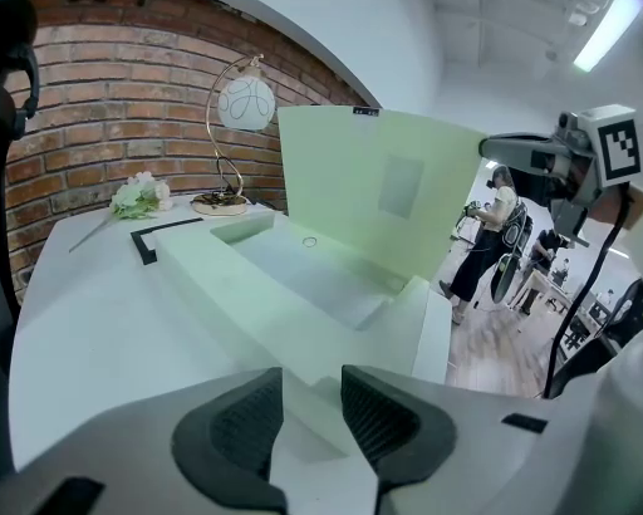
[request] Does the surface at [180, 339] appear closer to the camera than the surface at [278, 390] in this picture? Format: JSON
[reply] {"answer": false}
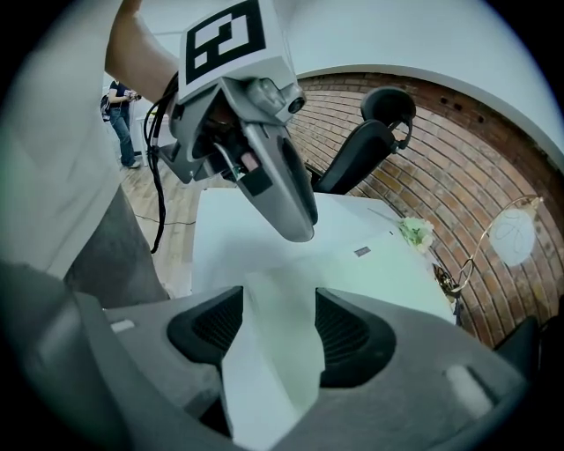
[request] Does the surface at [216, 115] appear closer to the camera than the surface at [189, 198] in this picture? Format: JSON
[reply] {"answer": true}
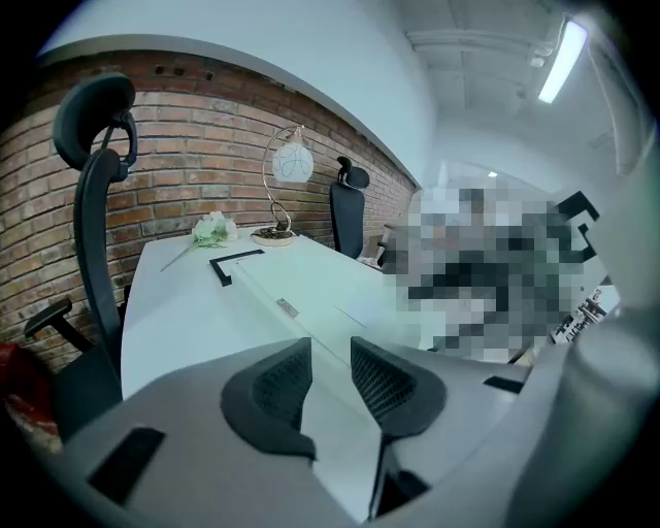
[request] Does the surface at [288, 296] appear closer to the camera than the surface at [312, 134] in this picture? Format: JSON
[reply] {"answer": true}
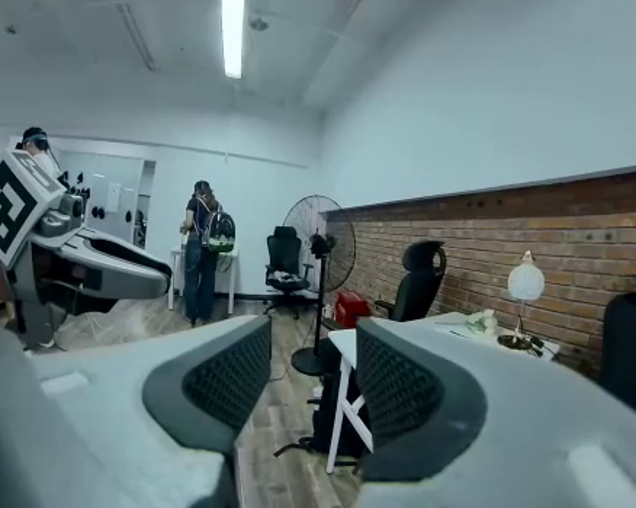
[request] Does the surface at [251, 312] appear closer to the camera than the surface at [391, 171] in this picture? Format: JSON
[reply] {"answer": false}
